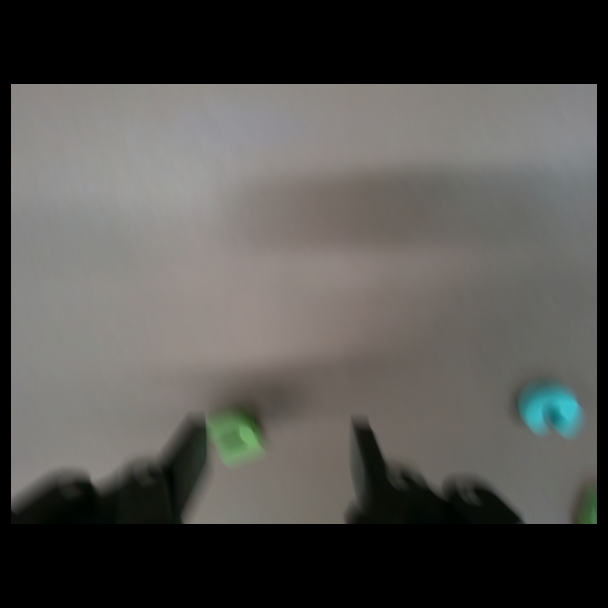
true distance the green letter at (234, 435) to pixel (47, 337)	10.9 cm
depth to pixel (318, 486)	21.2 cm
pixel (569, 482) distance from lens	20.8 cm
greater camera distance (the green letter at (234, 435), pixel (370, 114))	the green letter at (234, 435)
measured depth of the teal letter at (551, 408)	18.2 cm
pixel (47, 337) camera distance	18.9 cm
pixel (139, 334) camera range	18.8 cm
